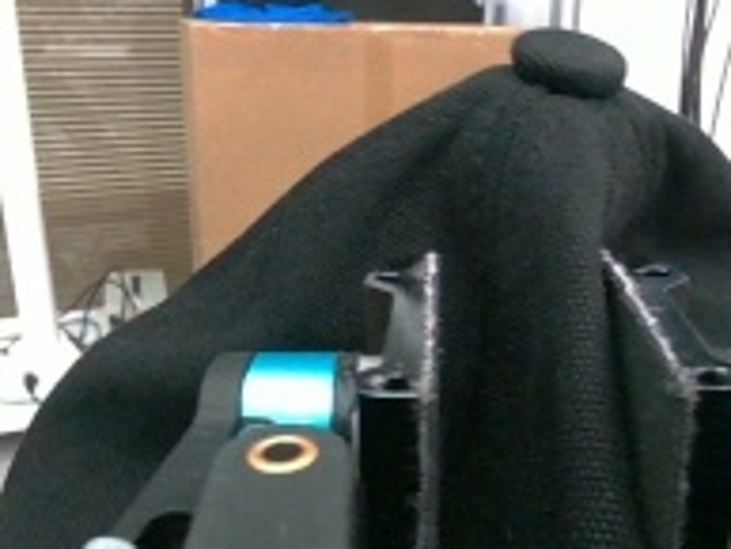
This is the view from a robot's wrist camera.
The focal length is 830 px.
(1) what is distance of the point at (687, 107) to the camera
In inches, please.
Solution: Approx. 42.9 in.
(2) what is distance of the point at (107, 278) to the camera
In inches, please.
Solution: Approx. 91.1 in.
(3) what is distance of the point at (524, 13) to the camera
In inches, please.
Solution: Approx. 75.2 in.
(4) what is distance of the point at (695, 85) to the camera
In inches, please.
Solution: Approx. 42.5 in.
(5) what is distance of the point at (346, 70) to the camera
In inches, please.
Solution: Approx. 63.9 in.
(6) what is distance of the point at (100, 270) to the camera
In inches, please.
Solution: Approx. 90.5 in.
